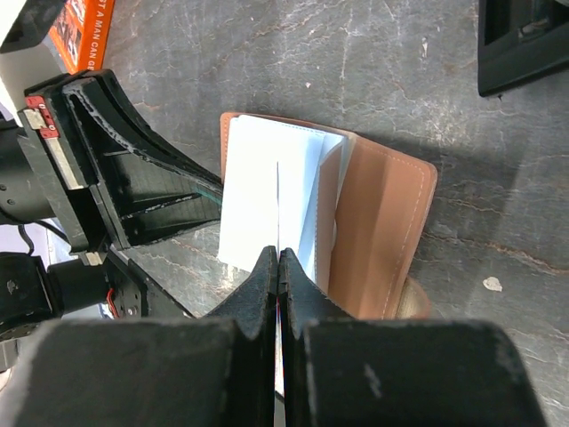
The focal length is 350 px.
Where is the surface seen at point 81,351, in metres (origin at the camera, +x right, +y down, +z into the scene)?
(-0.019, 0.013, 0.033)

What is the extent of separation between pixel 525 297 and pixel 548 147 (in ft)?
0.20

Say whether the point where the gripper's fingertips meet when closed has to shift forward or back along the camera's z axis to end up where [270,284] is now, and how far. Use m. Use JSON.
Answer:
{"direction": "back", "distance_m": 0.047}

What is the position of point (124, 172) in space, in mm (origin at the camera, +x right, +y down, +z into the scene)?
(-94, -25, 206)

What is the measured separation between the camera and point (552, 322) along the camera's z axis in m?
0.14

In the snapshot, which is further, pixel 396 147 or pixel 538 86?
pixel 396 147

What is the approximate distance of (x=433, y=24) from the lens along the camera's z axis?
0.15 m

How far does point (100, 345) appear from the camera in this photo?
3.3cm

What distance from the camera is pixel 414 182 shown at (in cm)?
15.6

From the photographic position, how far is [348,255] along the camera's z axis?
182mm

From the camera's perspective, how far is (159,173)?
21.0 centimetres

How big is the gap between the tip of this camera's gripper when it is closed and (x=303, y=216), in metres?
0.04

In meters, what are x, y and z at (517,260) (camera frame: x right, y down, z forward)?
(0.095, 0.018, 0.140)

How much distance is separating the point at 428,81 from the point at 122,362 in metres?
0.16

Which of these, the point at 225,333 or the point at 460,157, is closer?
the point at 225,333

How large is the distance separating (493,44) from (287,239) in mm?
126

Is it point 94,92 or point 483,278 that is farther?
point 94,92

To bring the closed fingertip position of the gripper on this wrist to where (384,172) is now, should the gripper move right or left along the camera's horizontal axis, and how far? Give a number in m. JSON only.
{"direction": "right", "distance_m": 0.050}

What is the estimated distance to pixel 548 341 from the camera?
0.14 m

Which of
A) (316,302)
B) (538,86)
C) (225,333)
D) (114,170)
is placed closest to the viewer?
(225,333)

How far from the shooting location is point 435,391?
30 mm

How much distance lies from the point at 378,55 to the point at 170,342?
16.9 cm

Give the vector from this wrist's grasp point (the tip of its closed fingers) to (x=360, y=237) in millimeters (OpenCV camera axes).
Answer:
(41, -6, 26)

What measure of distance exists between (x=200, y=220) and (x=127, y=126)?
2.84 inches

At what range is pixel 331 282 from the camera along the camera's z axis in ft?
0.63

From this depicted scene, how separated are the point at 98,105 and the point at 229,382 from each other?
0.599 feet

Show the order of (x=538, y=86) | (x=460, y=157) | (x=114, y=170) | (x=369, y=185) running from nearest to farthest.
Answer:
1. (x=538, y=86)
2. (x=460, y=157)
3. (x=369, y=185)
4. (x=114, y=170)
